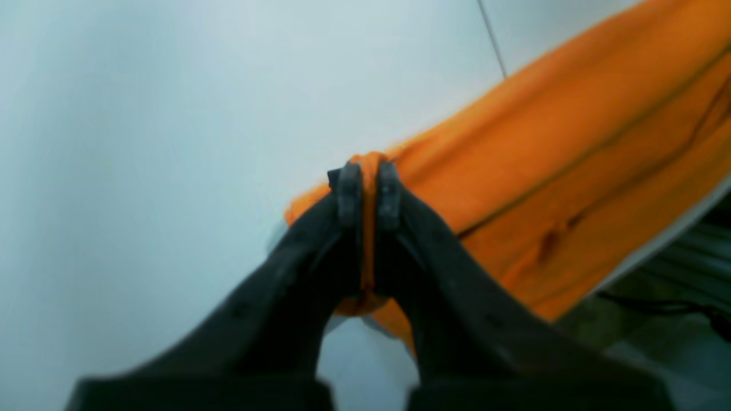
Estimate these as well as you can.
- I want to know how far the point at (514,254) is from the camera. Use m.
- About 0.191 m from the camera.
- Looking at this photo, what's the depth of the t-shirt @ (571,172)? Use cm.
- It's roughly 18.0 cm from the lens.
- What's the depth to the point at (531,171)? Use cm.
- The point at (531,171) sits about 17.2 cm away.
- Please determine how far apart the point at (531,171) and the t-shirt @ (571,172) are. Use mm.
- Roughly 29 mm in a straight line.
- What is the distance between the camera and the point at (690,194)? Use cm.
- Somewhere near 21.4 cm.
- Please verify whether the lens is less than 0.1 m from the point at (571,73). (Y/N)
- N
